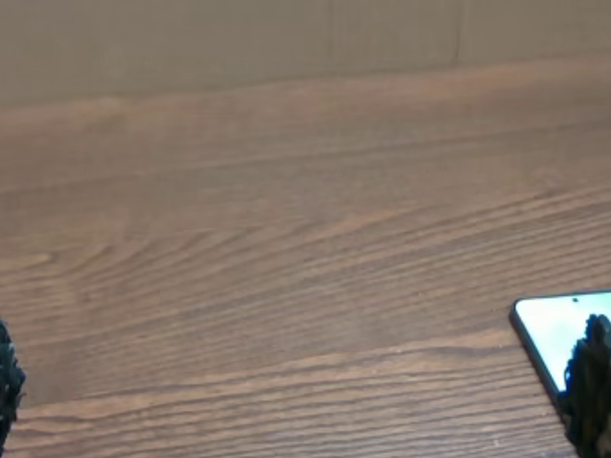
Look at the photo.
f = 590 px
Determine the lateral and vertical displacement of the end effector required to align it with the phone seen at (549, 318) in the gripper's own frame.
right by 13.3 centimetres, down by 14.9 centimetres
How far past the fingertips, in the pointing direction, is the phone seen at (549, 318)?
approx. 17.4 centimetres
